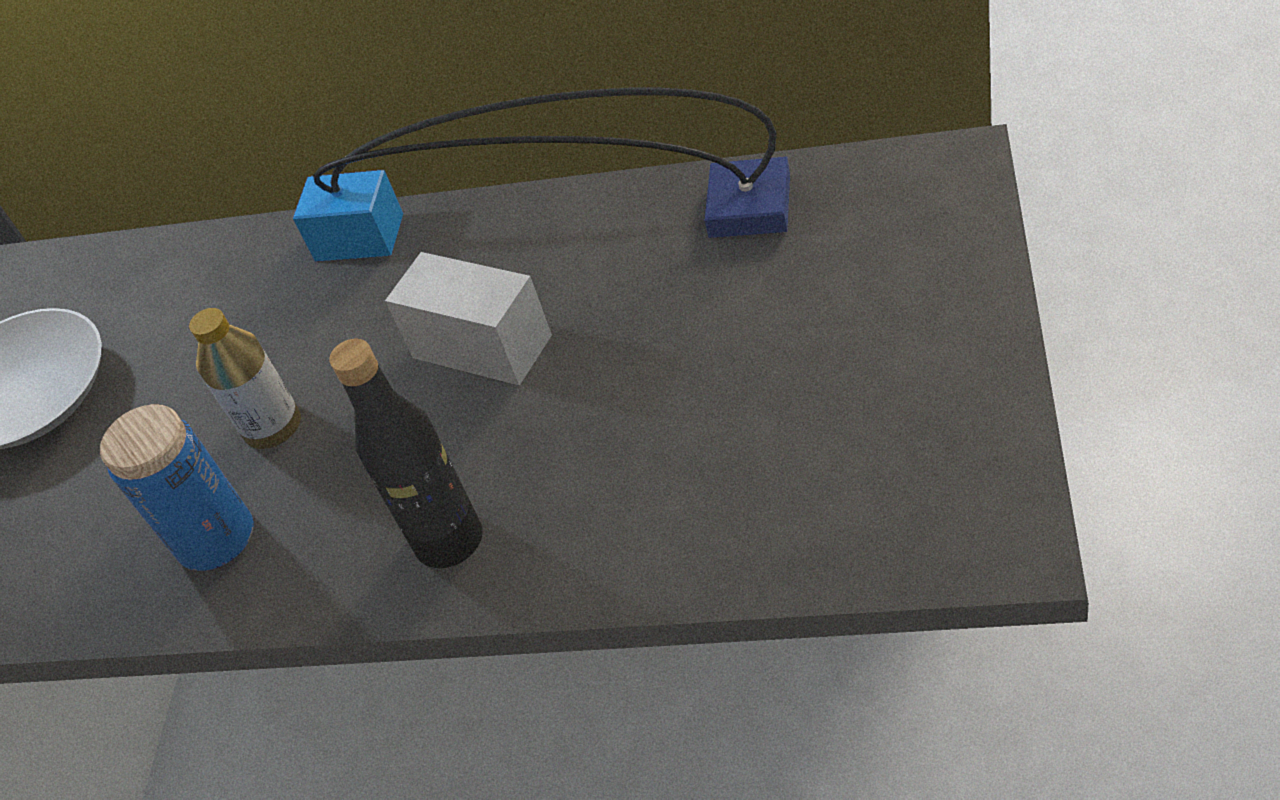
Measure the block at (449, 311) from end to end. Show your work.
Physical span ≈ 14.6 cm
Edge pixels: (389, 296), (549, 337)
Span in pixels = √((549 - 389)² + (337 - 296)²) = 165 px
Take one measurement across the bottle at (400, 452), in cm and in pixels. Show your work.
Physical span ≈ 5.7 cm
Edge pixels: (367, 469), (436, 435)
Span in pixels = √((436 - 367)² + (469 - 435)²) = 77 px
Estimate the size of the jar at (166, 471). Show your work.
Physical span ≈ 15.3 cm
Edge pixels: (122, 416), (234, 557)
Span in pixels = √((234 - 122)² + (557 - 416)²) = 180 px
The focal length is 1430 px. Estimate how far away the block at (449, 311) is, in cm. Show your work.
Depth = focal length · physical span / span in pixels = 1430 · 14.6 / 165 = 126.5 cm
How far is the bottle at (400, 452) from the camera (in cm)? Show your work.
Depth = focal length · physical span / span in pixels = 1430 · 5.7 / 77 = 105.9 cm
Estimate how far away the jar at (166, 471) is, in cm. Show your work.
Depth = focal length · physical span / span in pixels = 1430 · 15.3 / 180 = 121.5 cm
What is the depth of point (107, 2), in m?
1.641
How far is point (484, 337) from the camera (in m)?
1.243
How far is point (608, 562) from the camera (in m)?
1.138
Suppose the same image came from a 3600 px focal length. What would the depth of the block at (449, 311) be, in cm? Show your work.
Depth = focal length · physical span / span in pixels = 3600 · 14.6 / 165 = 318.5 cm
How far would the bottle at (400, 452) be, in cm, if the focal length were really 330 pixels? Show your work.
Depth = focal length · physical span / span in pixels = 330 · 5.7 / 77 = 24.4 cm
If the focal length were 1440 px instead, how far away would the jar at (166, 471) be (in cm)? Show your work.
Depth = focal length · physical span / span in pixels = 1440 · 15.3 / 180 = 122.4 cm
